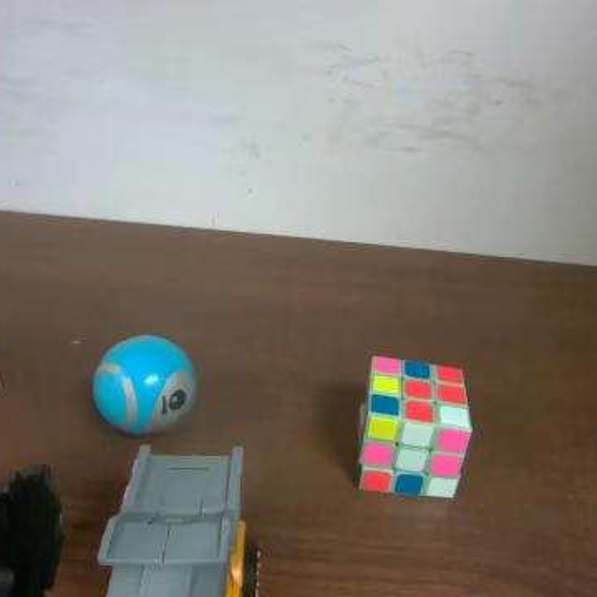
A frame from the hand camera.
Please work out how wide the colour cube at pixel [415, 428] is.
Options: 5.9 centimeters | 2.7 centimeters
5.9 centimeters
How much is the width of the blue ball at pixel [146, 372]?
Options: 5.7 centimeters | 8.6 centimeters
5.7 centimeters
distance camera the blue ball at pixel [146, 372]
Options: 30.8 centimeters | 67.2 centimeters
30.8 centimeters
